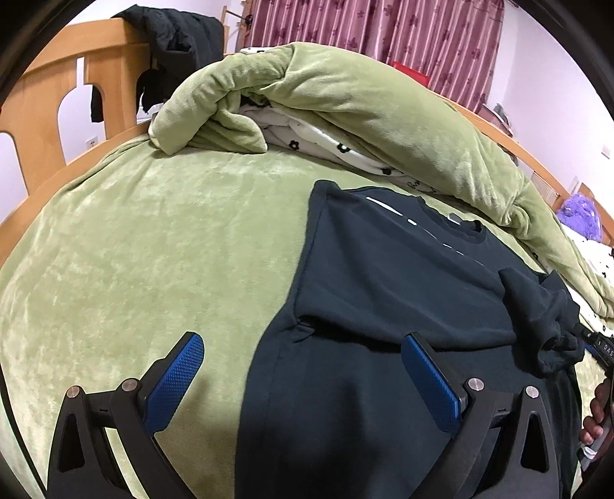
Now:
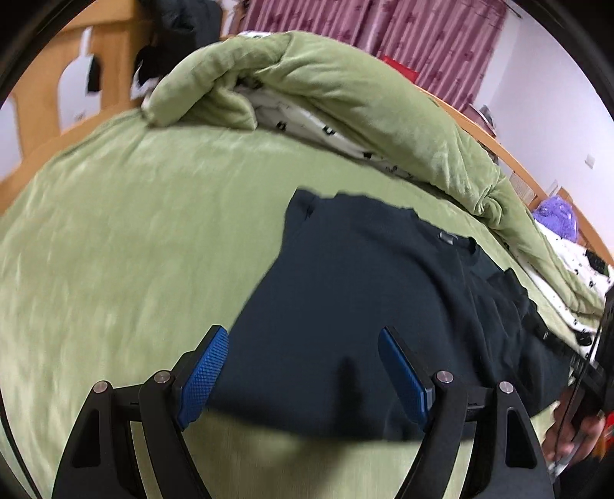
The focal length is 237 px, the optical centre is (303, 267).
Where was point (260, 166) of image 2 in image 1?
[272, 192]
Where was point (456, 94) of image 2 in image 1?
[469, 95]
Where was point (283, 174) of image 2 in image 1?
[297, 200]
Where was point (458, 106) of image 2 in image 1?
[472, 107]
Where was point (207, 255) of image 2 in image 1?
[213, 300]
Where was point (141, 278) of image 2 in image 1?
[144, 327]
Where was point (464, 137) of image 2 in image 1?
[485, 142]
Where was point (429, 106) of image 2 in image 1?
[445, 111]
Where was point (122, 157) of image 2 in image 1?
[128, 188]
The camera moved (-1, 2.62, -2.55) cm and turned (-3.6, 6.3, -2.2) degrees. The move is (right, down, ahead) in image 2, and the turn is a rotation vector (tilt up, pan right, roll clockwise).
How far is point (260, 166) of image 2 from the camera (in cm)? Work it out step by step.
Same point in image 1: (272, 192)
Lens distortion: too large to triangulate
Depth by eye ≈ 35.8 cm
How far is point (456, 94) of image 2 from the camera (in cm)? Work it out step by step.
Same point in image 1: (469, 95)
Lens distortion: too large to triangulate
Depth by eye ≈ 145.5 cm
